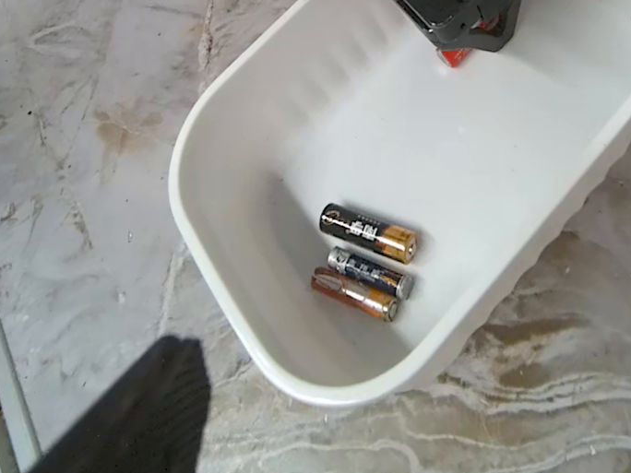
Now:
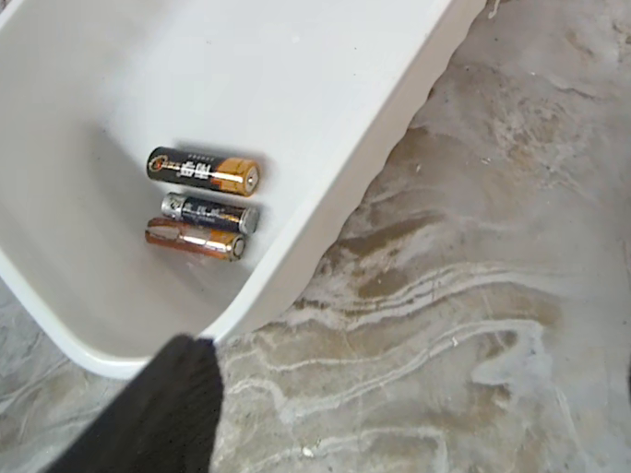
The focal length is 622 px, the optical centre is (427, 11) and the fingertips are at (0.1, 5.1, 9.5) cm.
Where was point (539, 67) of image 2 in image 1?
out of view
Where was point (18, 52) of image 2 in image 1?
[236, 99]
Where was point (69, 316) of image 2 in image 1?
[267, 343]
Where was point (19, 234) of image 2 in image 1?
[224, 259]
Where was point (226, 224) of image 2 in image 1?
[384, 286]
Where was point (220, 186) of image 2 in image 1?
[383, 250]
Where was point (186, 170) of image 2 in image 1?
[355, 229]
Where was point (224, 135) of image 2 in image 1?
[389, 204]
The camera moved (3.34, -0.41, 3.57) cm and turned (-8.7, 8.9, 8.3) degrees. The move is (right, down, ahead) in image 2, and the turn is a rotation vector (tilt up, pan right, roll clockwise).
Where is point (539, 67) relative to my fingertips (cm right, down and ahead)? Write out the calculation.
Match in image 1: out of view, so can't triangulate
Depth by eye ≈ 26.4 cm
Right of the camera ≈ 4.8 cm
Down from the camera ≈ 2.2 cm
From the fingertips = (right, down, depth) - fingertips = (4.8, 2.2, 26.4) - (0.1, 5.1, 9.5) = (4.7, -2.9, 16.9) cm
Between the fingers? no
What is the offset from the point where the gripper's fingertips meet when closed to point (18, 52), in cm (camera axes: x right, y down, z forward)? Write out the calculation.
Match in image 1: (236, 99)
Lens distortion: small
With the camera's turn undone = (236, 99) rotated by (8.7, -8.9, -8.3) degrees = (137, 42)
Parallax in x = 137 - 18 = 119 px
Pixels from centre = 137 - 427 = -290 px
Depth = (focal length * move right - pixels from centre * move ahead) / parallax = (622 * 3.34 - (-290) * 3.57) / 119 = (2077.48 - (-1035.3)) / 119 = 3112.78 / 119 = 26.2 cm
Right of the camera = (x - centre x) * depth / focal length = (18 - 427) * 26.2 / 622 = -17.2 cm
Down from the camera = (y - centre y) * depth / focal length = (52 - 11) * 26.2 / 622 = 1.7 cm
From the fingertips = (right, down, depth) - fingertips = (-17.2, 1.7, 26.2) - (0.1, 5.1, 9.5) = (-17.3, -3.4, 16.7) cm
Between the fingers? no
